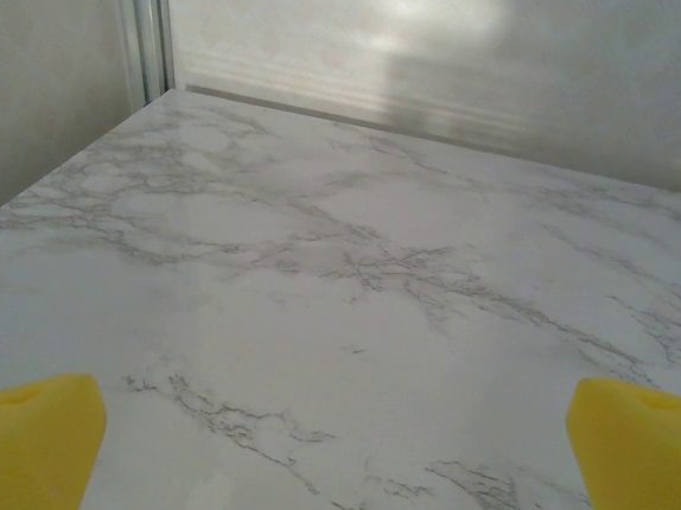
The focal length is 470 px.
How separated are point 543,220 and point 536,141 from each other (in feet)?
0.42

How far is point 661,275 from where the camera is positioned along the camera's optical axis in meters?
0.33

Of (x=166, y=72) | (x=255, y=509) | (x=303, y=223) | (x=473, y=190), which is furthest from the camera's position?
(x=166, y=72)

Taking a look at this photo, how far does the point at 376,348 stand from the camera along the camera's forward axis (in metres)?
0.24

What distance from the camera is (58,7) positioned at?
354 millimetres

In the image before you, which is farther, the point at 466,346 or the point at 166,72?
the point at 166,72

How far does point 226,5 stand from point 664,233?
0.44 m

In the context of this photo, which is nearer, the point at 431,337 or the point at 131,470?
the point at 131,470

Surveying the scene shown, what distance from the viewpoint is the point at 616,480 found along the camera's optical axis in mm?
81

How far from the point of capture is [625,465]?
0.259ft

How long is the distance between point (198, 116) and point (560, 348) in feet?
1.16

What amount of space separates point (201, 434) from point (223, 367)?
36 mm

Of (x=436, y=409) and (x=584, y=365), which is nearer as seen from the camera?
(x=436, y=409)

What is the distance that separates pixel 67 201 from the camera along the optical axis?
0.995ft

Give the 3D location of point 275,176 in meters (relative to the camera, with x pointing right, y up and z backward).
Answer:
(-0.051, 0.062, -0.364)

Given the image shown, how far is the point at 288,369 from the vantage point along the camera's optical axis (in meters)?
0.23

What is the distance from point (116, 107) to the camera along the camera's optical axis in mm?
454

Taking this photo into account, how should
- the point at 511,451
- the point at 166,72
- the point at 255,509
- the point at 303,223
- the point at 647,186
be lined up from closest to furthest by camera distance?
the point at 255,509, the point at 511,451, the point at 303,223, the point at 647,186, the point at 166,72

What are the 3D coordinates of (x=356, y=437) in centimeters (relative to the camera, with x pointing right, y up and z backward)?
(0.7, -8.0, -20.3)

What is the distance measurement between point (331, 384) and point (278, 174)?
196 millimetres

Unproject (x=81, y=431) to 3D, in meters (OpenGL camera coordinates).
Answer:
(-0.050, -0.034, -0.087)

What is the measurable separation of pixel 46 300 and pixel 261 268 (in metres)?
0.12

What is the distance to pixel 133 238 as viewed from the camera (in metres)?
0.28
